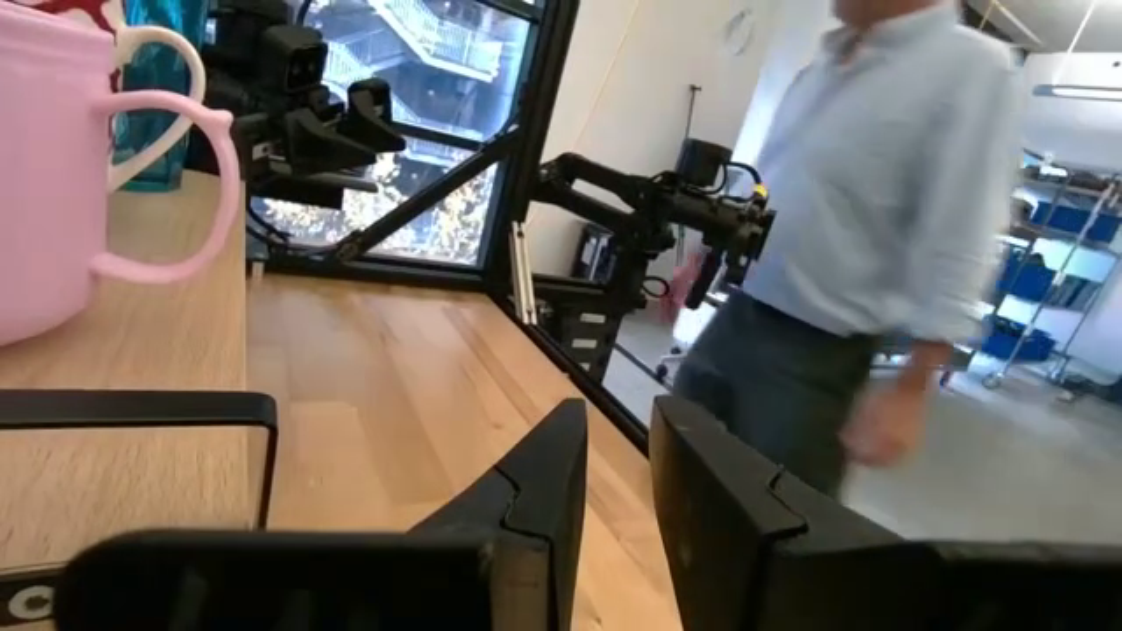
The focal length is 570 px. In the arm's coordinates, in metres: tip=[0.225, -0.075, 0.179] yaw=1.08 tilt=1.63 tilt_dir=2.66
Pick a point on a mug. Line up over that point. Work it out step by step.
Mug: at (60, 270)
Going straight down, the gripper lands: below the picture
Gap right in the picture ≈ -0.154 m
Gap up in the picture ≈ 0.059 m
Picture right, in the arm's axes = (cos(yaw), sin(yaw)) = (cos(1.08), sin(1.08)) = (0.471, 0.882)
Picture up, in the arm's axes = (-sin(yaw), cos(yaw)) = (-0.882, 0.471)
Move = gap right × picture right + gap up × picture up = -0.154 × (0.471, 0.882) + 0.059 × (-0.882, 0.471) = (-0.125, -0.108) m
Target = tip + move = (0.225, -0.075) + (-0.125, -0.108) = (0.100, -0.183) m
Distance to move = √((-0.125)² + (-0.108)²) = 0.165 m
Lined up to begin with (within 0.02 m)? 0.165 ≥ 0.02, so no
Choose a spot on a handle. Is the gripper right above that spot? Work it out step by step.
Handle: at (134, 35)
Going straight down, the gripper lands: below the picture
Gap right in the picture ≈ -0.204 m
Gap up in the picture ≈ 0.153 m
Picture right, in the arm's axes = (cos(yaw), sin(yaw)) = (cos(1.08), sin(1.08)) = (0.471, 0.882)
Picture up, in the arm's axes = (-sin(yaw), cos(yaw)) = (-0.882, 0.471)
Move = gap right × picture right + gap up × picture up = -0.204 × (0.471, 0.882) + 0.153 × (-0.882, 0.471) = (-0.231, -0.108) m
Target = tip + move = (0.225, -0.075) + (-0.231, -0.108) = (-0.006, -0.183) m
Distance to move = √((-0.231)² + (-0.108)²) = 0.255 m
Lined up (within 0.02 m)? 0.255 ≥ 0.02, so no
